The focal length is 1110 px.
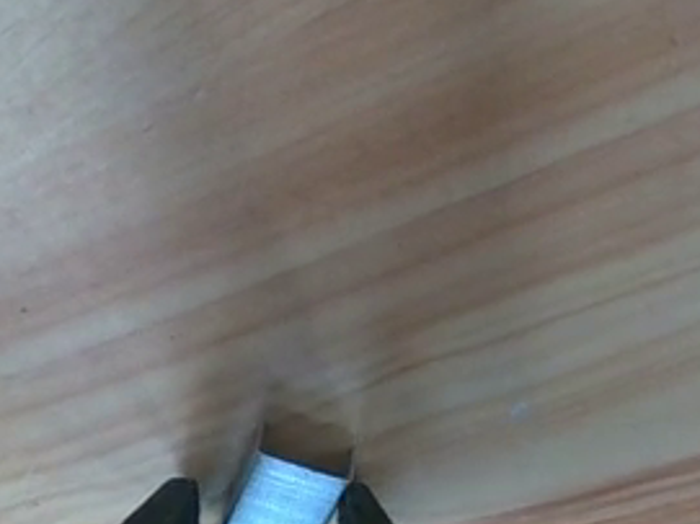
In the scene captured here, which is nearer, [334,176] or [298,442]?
[334,176]

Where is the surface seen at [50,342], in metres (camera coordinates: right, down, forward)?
(-0.037, 0.010, 0.136)

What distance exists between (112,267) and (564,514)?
0.222ft

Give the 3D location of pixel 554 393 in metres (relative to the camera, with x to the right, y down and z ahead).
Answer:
(0.024, 0.016, 0.134)

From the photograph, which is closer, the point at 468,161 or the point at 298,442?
the point at 468,161

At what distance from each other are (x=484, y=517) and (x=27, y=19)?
0.086 m

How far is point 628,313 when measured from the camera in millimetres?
126

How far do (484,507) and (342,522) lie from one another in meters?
0.026

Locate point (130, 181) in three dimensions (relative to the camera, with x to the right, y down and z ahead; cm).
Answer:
(-2.4, -0.9, 12.0)

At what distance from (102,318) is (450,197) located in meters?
0.045

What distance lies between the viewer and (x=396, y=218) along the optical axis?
12.1 cm

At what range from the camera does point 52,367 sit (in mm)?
138

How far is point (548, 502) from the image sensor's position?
14.6cm

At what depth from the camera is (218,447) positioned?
0.473 ft

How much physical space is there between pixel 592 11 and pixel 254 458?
70 mm

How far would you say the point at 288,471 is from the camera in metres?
0.141

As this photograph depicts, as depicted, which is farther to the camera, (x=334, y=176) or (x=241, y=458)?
(x=241, y=458)

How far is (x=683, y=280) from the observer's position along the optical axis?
4.82 inches

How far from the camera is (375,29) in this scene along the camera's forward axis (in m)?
0.108

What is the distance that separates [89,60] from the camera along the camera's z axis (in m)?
0.112
